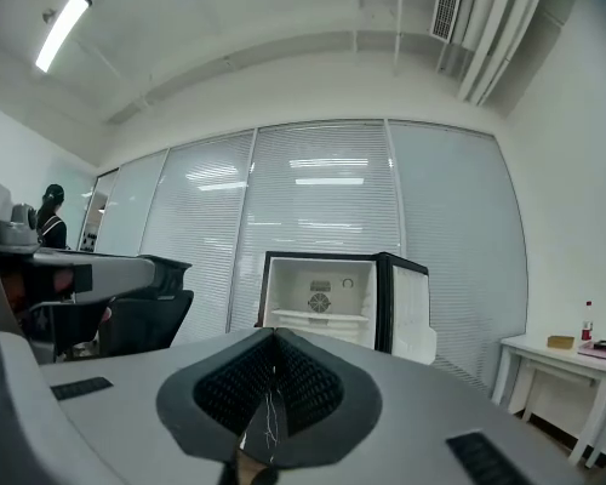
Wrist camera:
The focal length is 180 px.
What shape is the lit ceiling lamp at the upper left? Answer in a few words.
Long, straight and narrow
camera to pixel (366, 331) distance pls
About 65.7 centimetres.
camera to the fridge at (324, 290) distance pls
About 84.4 centimetres.
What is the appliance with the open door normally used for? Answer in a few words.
Keeping food and drinks cold
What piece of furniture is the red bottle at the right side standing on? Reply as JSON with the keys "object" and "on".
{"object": "red bottle", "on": "white table"}
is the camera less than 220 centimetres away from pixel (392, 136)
Yes.
